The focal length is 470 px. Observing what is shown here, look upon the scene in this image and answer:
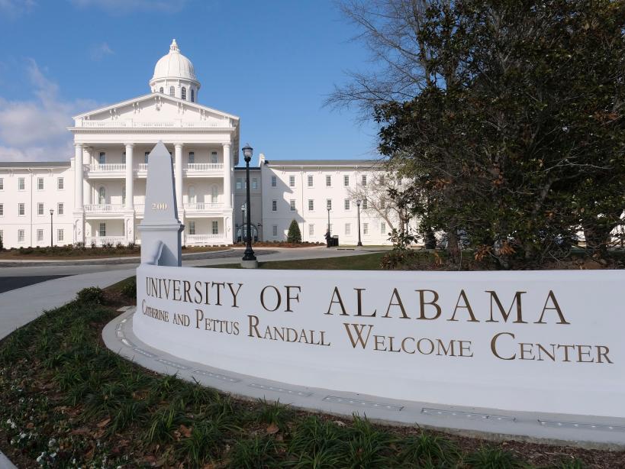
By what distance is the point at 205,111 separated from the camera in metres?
49.5

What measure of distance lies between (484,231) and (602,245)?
226cm

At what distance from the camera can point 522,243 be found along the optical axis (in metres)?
9.07

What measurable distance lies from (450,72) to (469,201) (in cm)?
276

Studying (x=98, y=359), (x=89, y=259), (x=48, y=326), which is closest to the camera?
(x=98, y=359)

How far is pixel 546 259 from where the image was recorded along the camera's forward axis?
34.5ft

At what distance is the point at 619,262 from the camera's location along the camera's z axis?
34.0 ft

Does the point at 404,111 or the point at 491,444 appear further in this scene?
the point at 404,111

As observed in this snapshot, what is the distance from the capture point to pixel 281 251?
118ft

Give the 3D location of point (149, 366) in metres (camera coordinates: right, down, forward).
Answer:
(-2.05, 1.66, 5.90)

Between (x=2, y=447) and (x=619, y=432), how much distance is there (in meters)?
5.00

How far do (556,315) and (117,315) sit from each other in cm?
912

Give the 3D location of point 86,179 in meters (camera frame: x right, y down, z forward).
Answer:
(-23.58, -5.70, 48.75)

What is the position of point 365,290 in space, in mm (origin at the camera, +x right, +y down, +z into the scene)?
(535, 571, 4812)

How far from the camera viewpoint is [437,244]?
13.1m

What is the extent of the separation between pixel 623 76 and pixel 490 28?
8.43ft

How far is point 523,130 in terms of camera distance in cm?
889

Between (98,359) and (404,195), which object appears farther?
(404,195)

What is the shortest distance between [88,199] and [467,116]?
1887 inches

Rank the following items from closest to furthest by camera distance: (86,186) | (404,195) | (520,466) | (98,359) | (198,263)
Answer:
(520,466) → (98,359) → (404,195) → (198,263) → (86,186)

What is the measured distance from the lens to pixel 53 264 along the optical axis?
97.6 feet

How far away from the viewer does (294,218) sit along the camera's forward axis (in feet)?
189

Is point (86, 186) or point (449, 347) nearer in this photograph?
point (449, 347)
